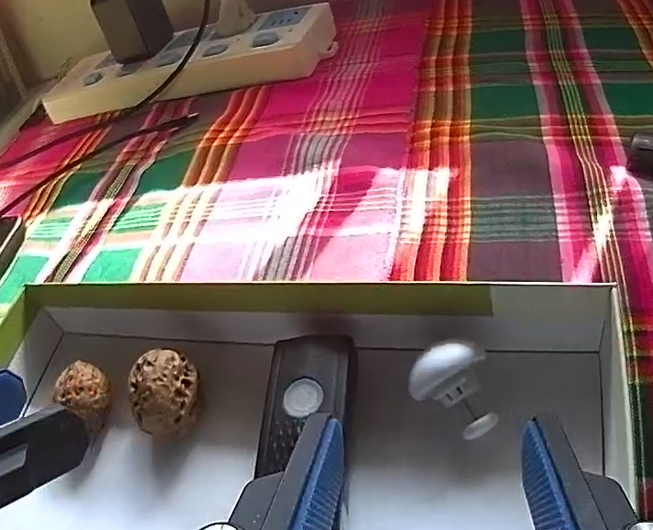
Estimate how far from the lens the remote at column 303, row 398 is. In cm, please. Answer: 16.6 centimeters.
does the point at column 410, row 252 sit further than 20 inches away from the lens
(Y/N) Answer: N.
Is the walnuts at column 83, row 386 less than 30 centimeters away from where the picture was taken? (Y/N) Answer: Y.
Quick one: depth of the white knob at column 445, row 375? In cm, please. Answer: 15.8 centimeters.
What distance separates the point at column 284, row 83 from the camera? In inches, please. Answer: 14.3 inches.
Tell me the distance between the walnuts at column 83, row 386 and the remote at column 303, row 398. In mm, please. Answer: 92 millimeters.
